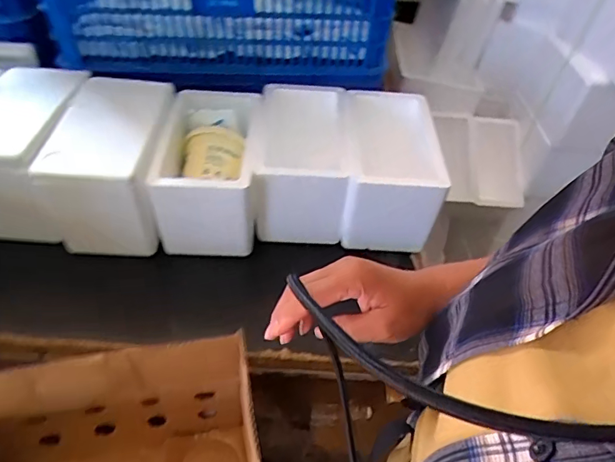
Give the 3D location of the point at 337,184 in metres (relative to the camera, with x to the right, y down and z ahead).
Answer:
(0.047, -0.072, 0.717)

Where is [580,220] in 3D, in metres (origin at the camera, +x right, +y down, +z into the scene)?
(0.166, -0.007, 0.282)

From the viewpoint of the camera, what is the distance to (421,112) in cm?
80.4

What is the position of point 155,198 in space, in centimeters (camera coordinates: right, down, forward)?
(-21.8, -4.6, 66.6)

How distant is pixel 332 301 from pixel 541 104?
0.874m

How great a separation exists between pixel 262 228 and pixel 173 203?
14.5 centimetres

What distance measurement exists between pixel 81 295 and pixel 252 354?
0.970ft

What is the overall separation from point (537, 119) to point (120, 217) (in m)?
0.885

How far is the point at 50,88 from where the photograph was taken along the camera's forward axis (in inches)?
30.31

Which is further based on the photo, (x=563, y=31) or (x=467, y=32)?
(x=467, y=32)

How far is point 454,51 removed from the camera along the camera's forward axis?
3.655 ft

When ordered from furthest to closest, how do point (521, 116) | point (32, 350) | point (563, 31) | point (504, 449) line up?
point (521, 116)
point (563, 31)
point (32, 350)
point (504, 449)

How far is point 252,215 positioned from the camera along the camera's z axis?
0.703 meters

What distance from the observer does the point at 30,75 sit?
2.490 feet

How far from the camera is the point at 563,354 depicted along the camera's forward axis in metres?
0.235

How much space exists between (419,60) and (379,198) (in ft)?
1.981

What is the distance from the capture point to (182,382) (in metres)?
0.623

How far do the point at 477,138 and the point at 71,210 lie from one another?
93.0 centimetres

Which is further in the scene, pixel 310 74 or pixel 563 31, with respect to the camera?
pixel 563 31

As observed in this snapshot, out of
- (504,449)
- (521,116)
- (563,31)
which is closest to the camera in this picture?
(504,449)

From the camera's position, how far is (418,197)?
27.26 inches

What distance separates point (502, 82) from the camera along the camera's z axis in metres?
1.153

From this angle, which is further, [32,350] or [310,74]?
[310,74]
